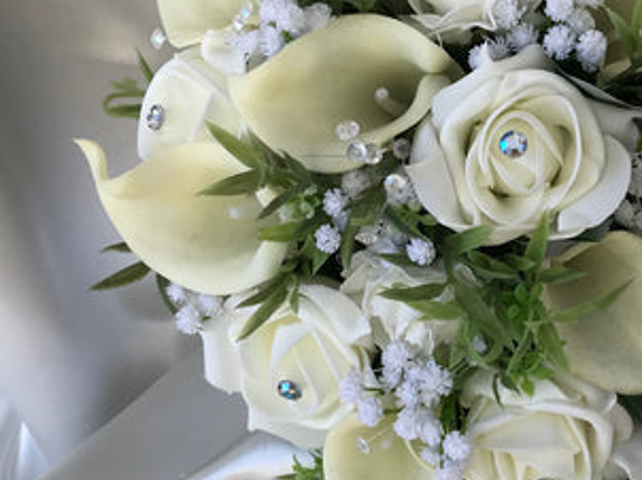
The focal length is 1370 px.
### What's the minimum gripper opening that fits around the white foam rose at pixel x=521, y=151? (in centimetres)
Roughly 6.4 centimeters

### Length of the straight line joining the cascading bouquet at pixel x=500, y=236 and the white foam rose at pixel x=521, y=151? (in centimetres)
Roughly 3.4 centimeters

